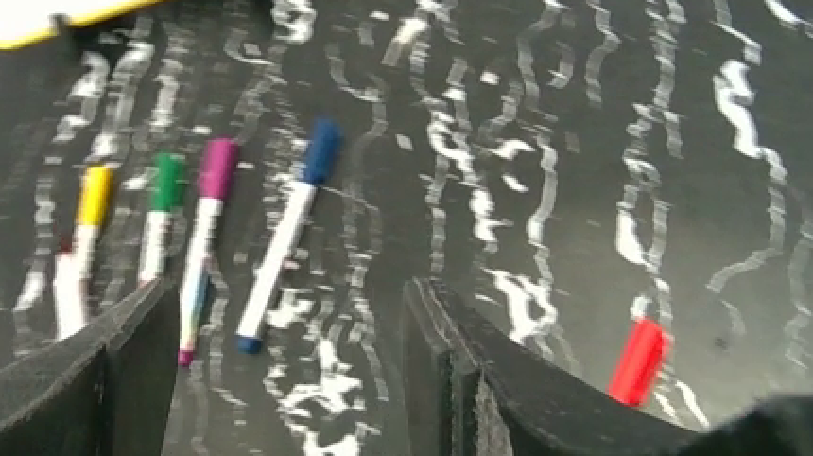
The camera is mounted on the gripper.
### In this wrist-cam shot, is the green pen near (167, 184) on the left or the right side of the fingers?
Left, judging by the image.

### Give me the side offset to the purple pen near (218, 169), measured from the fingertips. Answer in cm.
Close to 5.6 centimetres left.

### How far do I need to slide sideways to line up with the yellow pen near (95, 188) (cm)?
14.2 centimetres left or so.

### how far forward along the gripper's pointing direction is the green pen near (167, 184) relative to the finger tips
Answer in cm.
Approx. 22.9 centimetres.

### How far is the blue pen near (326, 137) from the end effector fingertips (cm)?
My estimate: 29.0 centimetres.

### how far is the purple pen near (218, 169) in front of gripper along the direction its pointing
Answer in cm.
Estimated 22.7 centimetres.

